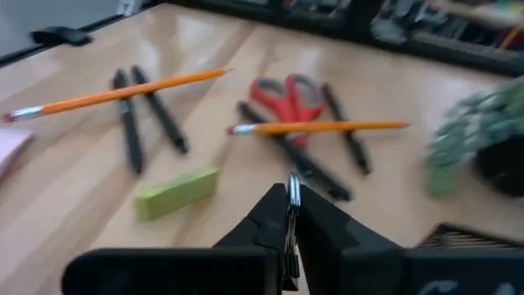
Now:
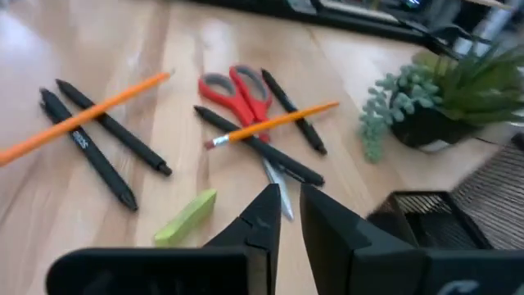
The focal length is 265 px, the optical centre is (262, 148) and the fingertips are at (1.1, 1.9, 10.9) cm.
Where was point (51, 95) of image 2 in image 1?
[122, 73]
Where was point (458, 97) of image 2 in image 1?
out of view
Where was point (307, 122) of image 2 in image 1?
[358, 135]
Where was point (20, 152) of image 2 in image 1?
[72, 107]
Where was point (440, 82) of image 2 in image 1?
out of view
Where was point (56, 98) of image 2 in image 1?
[125, 76]
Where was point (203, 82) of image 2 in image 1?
[256, 83]
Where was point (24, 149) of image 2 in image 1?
[75, 105]
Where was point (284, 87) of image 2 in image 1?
[345, 102]
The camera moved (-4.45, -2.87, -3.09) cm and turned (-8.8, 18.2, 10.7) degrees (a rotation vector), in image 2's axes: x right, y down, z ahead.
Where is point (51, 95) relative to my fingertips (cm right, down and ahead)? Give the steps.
Match in image 1: (122, 73)
Lens distortion: small
Without the rotation = (122, 73) rotated by (8.8, -18.2, -10.7) degrees = (-50, 44)
Shift in x = -50 − 51 = -101 px
Pixels from centre = -50 − 262 = -312 px
Depth = (focal length × move right − pixels from centre × move ahead) ÷ shift = (265 × (-4.45) − (-312) × (-3.09)) ÷ (-101) = (-1179.25 − 964.08) ÷ (-101) = -2143.33 ÷ (-101) = 21.2 cm
Right of the camera ≈ -17.2 cm
Down from the camera ≈ -4.3 cm
Offset = (right, down, depth) − fingertips = (-17.2, -4.3, 21.2) − (1.1, 1.9, 10.9) = (-18.3, -6.2, 10.3) cm
Between the fingers? no
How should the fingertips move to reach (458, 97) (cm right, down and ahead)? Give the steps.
Match in image 1: out of view, so can't triangulate
Depth by eye ≈ 23.2 cm
Right of the camera ≈ 17.4 cm
Down from the camera ≈ -4.5 cm
Offset = (right, down, depth) − fingertips = (17.4, -4.5, 23.2) − (1.1, 1.9, 10.9) = (16.3, -6.4, 12.3) cm
Between the fingers? no
